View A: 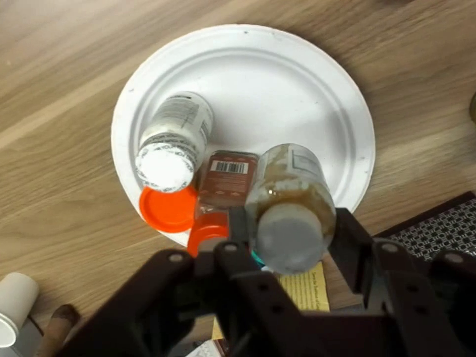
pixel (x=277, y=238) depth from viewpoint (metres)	0.15
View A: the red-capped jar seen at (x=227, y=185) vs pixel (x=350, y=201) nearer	red-capped jar seen at (x=227, y=185)
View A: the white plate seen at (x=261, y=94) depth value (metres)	0.29
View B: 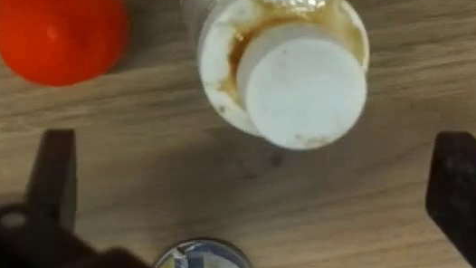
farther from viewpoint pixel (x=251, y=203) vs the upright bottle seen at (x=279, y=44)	pixel (x=251, y=203)
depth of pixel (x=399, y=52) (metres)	0.25
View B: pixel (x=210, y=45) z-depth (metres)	0.16
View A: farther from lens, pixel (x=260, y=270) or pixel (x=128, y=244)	pixel (x=128, y=244)
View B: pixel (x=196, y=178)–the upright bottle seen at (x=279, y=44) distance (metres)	0.13
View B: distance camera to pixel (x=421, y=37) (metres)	0.25
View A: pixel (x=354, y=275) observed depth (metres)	0.14
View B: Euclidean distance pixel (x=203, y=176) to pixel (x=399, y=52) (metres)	0.09
